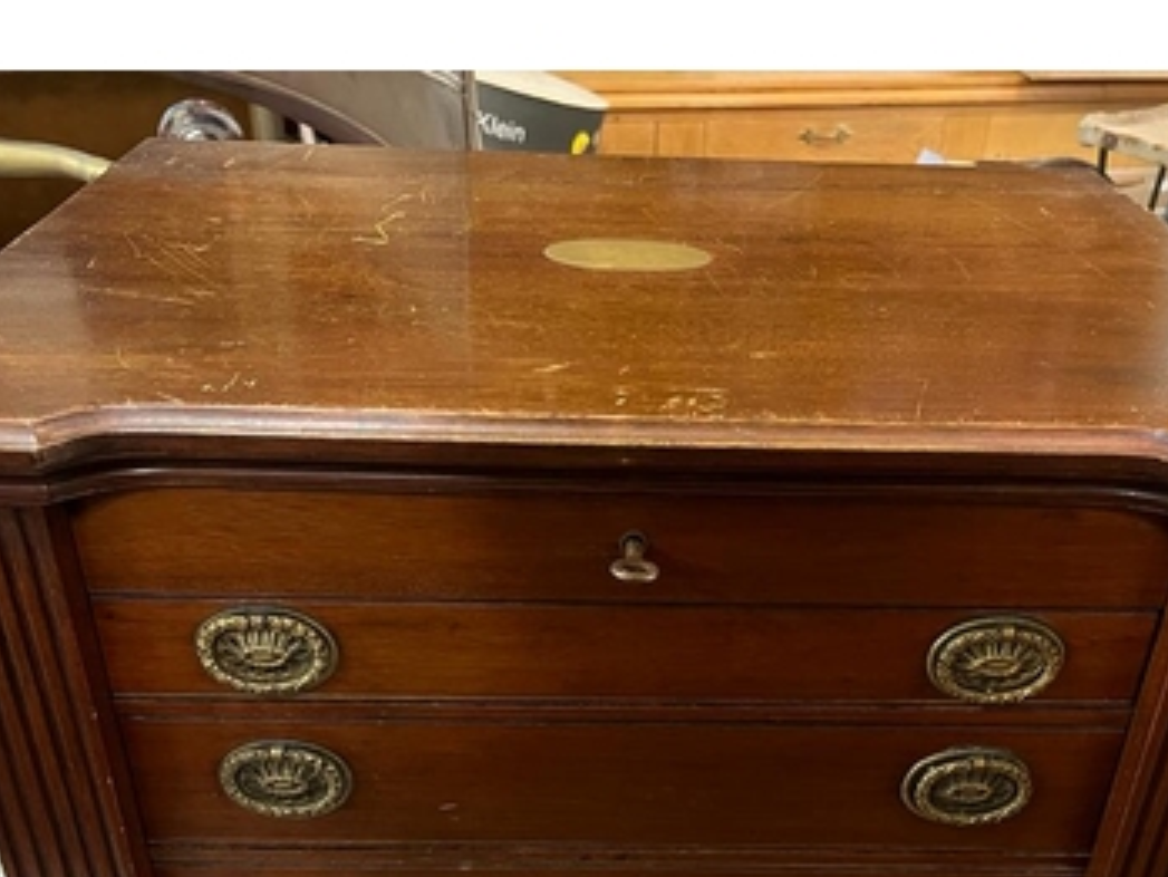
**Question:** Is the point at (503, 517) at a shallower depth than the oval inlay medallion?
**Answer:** Yes.

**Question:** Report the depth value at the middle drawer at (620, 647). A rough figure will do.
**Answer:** Roughly 65 cm from the viewpoint.

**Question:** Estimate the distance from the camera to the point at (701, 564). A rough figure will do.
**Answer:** Maybe 63 cm.

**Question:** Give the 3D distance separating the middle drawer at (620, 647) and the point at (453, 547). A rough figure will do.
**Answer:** Estimated: 7 cm.

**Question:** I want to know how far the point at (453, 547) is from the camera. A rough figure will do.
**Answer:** I'd say 62 cm.

